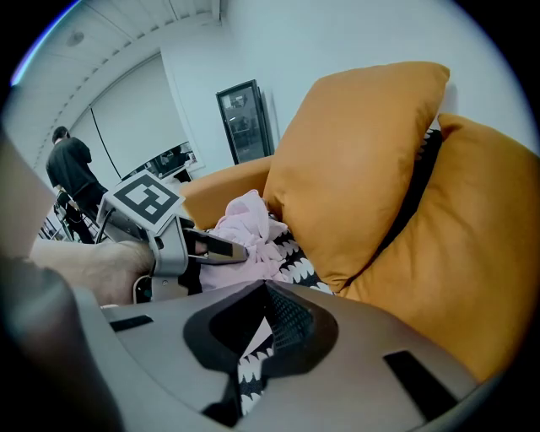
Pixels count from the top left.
[request] Between the surface at (164, 262) and the surface at (373, 180), which is further from where the shot was taken?
[reply] surface at (373, 180)
[request] Between the surface at (353, 232) and the surface at (159, 150), which is further from where the shot was taken?
[reply] surface at (159, 150)
[request] Between the surface at (376, 170) and the surface at (311, 173), which is further from where the shot was taken?
[reply] surface at (311, 173)
[request] The surface at (214, 240) — depth (centimetres)?
[reply] 15.8
[request] So how far is the surface at (214, 240) from the surface at (159, 150) (centimetres)?
[reply] 266.6
